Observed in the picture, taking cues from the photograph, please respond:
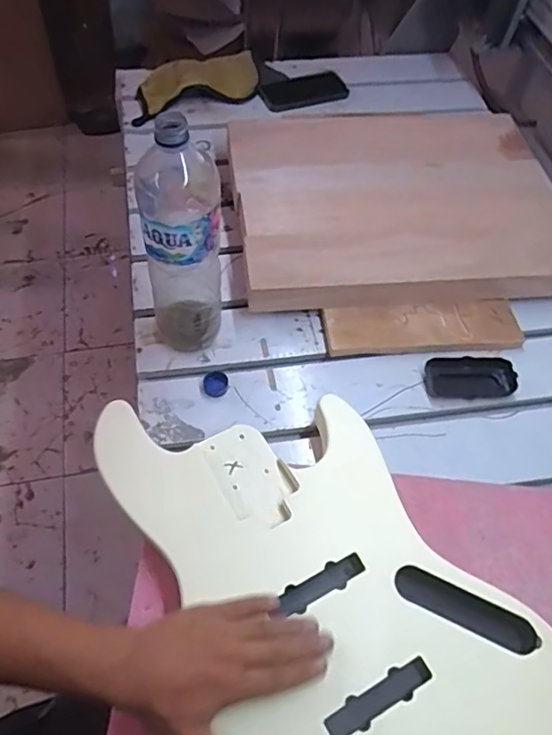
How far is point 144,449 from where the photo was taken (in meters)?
0.610

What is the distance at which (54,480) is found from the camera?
4.689ft

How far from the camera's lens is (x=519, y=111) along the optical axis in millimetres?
1227

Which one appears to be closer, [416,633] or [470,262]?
[416,633]

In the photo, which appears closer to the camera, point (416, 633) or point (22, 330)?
point (416, 633)

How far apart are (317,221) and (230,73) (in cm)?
44.3

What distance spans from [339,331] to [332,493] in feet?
0.786

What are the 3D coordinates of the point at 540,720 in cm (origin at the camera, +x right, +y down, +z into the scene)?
(22.2, 29.7, 49.7)

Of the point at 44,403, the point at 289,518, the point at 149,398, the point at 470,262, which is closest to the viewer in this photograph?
the point at 289,518

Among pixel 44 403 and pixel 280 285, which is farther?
pixel 44 403

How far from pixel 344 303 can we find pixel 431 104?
0.567 m

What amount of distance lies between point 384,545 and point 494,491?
0.162 meters

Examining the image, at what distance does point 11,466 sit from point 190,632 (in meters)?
1.133

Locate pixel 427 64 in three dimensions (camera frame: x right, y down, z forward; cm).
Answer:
(30.4, -61.2, 112.5)

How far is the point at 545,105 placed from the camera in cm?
113.3

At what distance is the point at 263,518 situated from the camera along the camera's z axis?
58.2 centimetres

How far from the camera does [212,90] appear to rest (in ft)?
3.270

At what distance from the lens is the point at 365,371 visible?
0.734 metres

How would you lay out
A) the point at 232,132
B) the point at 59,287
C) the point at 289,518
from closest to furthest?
1. the point at 289,518
2. the point at 232,132
3. the point at 59,287

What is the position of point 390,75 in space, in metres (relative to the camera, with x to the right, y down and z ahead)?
(0.225, -0.579, 1.102)

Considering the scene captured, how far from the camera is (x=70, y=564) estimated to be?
4.382 feet

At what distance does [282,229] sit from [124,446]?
14.28 inches

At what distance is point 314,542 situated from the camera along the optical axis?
565mm
